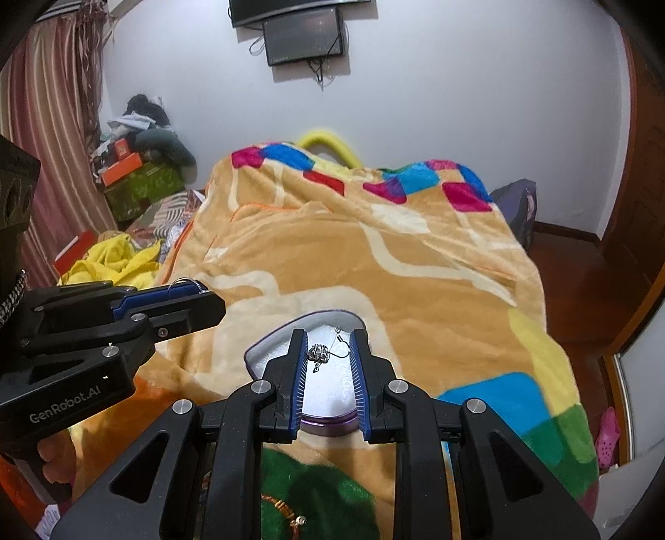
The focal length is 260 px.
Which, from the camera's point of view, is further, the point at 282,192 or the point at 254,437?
the point at 282,192

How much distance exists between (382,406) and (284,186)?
1.755 ft

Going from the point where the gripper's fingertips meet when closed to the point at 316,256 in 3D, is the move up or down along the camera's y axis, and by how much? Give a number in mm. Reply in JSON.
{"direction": "up", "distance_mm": 58}

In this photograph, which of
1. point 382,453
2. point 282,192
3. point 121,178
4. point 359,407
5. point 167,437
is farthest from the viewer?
point 121,178

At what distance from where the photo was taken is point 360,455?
0.141m

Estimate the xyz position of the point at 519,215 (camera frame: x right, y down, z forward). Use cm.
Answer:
(96.2, -29.4, 97.3)

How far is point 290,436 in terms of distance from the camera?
66 mm

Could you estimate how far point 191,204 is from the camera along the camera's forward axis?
92.3 cm

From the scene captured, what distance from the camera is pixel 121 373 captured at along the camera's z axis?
0.061 m

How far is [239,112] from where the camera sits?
1.233 m

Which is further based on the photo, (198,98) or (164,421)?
(198,98)

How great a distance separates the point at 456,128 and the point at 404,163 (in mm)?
367

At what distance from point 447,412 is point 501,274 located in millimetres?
390

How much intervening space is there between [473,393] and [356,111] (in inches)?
53.24

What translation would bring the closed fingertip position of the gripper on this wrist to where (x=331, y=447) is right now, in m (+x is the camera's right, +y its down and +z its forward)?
(0.004, 0.083, 0.019)

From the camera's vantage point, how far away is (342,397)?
159 mm

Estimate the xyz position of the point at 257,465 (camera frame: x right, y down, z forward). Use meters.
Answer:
(-0.017, 0.049, 0.051)

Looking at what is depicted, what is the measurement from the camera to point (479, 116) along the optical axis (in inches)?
37.76

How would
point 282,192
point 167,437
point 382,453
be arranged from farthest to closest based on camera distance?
point 282,192
point 382,453
point 167,437

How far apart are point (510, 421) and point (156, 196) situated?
181.9 centimetres

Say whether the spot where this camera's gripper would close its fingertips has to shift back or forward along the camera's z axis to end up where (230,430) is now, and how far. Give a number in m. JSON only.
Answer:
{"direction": "back", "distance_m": 0.072}

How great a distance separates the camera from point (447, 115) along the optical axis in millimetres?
1017

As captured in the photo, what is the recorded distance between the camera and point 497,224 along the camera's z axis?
0.469 meters

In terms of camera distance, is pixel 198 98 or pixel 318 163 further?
pixel 198 98

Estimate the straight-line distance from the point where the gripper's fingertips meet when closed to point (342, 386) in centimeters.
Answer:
5.8

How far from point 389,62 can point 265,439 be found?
141.8 cm

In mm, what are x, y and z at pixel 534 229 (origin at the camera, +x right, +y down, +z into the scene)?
(1395, -299, 1262)
